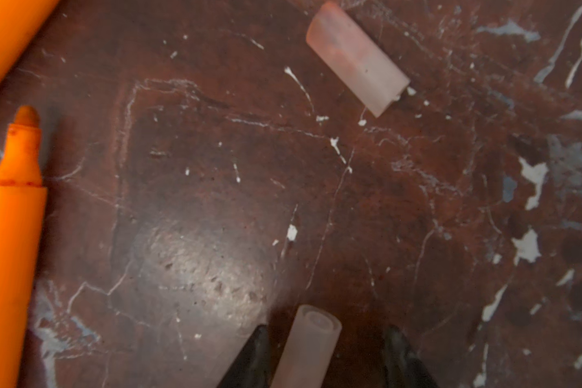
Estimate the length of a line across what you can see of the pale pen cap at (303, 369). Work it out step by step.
Physical size ≈ 1.6 cm
Edges: (279, 361), (324, 377)
Apparent size = √((324 - 279)² + (377 - 361)²) = 48 px
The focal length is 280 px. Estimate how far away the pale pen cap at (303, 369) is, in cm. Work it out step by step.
Depth = focal length · physical size / apparent size = 280 · 1.6 / 48 = 9.3 cm
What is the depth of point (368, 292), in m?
0.098
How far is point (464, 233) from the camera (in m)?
0.097
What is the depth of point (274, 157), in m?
0.101
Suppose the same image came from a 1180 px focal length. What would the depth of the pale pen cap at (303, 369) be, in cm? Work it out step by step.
Depth = focal length · physical size / apparent size = 1180 · 1.6 / 48 = 39.3 cm
